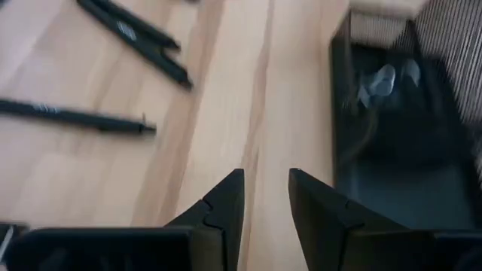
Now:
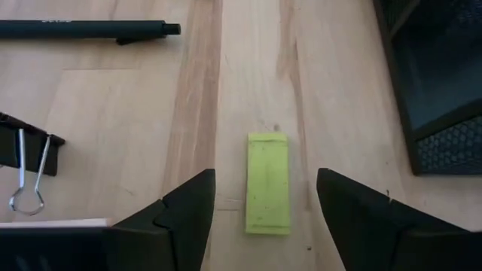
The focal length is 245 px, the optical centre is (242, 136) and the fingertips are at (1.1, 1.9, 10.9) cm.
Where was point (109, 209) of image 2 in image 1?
out of view
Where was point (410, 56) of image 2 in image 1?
[354, 172]
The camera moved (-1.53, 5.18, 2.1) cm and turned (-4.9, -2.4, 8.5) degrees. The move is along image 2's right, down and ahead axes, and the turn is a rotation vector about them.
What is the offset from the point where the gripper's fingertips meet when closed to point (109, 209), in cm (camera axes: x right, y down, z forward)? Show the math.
Same point in image 1: out of view, so can't triangulate
Depth by eye: about 11.7 cm
Right of the camera = (x - centre x) * depth / focal length = (109 - 242) * 11.7 / 245 = -6.4 cm
Down from the camera = (y - centre y) * depth / focal length = (209 - 136) * 11.7 / 245 = 3.5 cm
From the fingertips = (right, down, depth) - fingertips = (-6.4, 3.5, 11.7) - (1.1, 1.9, 10.9) = (-7.5, 1.6, 0.8) cm
If I closed now, would that point be between the fingertips? no
